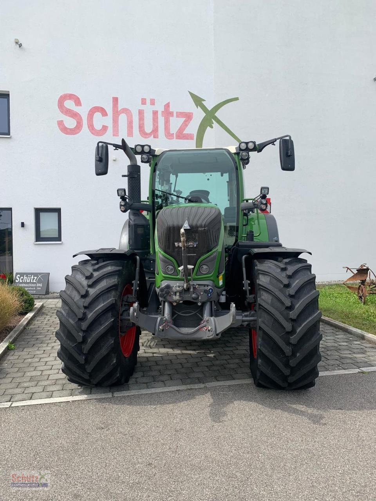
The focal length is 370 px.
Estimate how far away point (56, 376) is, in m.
4.13
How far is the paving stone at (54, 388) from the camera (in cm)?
381.1
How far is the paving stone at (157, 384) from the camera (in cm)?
383.7
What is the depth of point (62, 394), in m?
3.66
